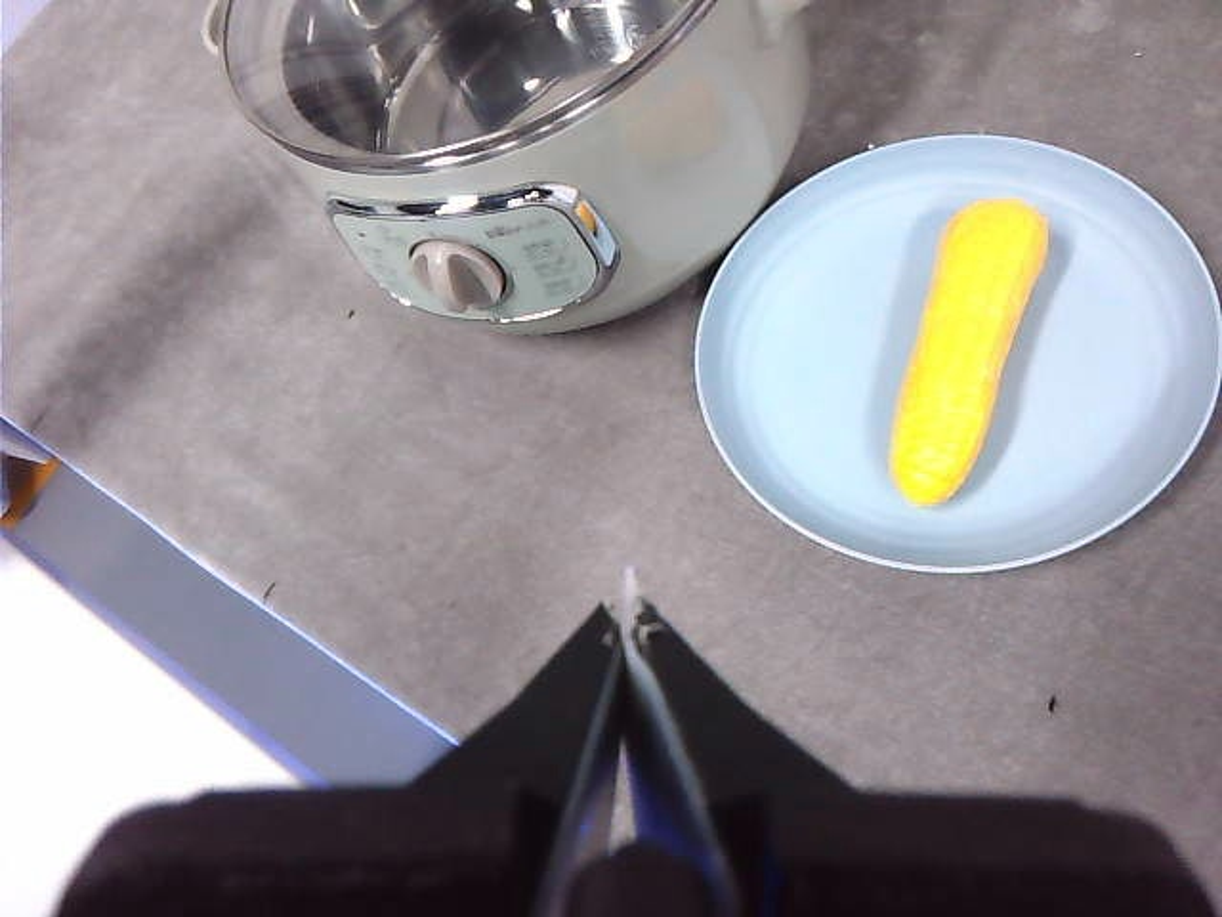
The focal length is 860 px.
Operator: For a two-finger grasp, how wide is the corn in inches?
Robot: Around 1.3 inches, I'd say.
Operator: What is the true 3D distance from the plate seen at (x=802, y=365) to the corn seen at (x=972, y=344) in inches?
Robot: I get 3.0 inches.
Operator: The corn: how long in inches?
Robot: 5.1 inches.
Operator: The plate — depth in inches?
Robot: Around 15.1 inches.
